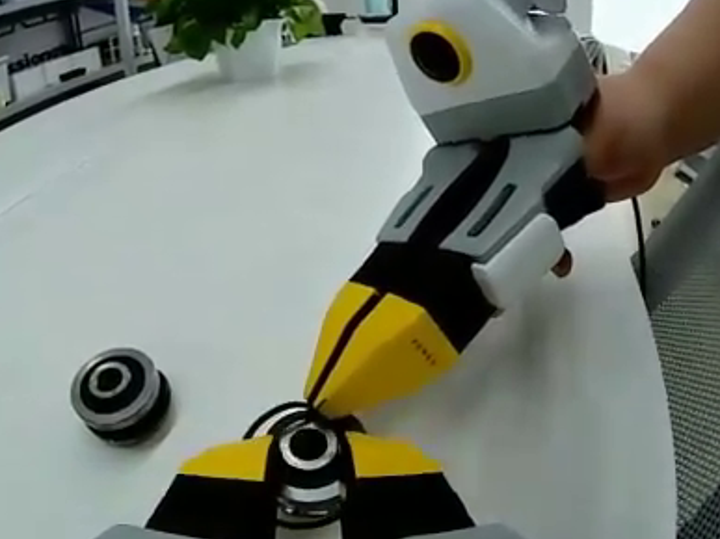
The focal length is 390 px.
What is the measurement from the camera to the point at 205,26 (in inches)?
23.66

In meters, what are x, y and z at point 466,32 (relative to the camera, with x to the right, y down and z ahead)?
(0.040, -0.084, 0.119)

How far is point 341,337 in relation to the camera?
13.6 centimetres

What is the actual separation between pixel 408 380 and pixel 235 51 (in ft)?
2.472

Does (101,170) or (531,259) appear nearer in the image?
(531,259)

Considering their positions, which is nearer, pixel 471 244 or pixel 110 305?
pixel 471 244

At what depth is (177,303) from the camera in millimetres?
201

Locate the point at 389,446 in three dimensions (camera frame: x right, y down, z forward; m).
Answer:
(0.009, 0.049, 0.101)

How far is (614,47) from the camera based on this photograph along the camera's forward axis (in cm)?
395.4

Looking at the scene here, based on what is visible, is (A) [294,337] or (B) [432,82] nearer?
(B) [432,82]

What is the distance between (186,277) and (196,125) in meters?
0.333

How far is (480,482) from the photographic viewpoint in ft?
0.428

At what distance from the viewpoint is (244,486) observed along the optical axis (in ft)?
0.253

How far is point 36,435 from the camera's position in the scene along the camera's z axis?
12.3 centimetres

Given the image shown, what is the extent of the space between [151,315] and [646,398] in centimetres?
26.8

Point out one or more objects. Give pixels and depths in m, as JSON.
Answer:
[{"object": "plant", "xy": [231, 0], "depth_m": 0.574}]

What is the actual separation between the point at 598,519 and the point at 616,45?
609.7 centimetres

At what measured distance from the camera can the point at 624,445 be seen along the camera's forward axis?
13.6 centimetres
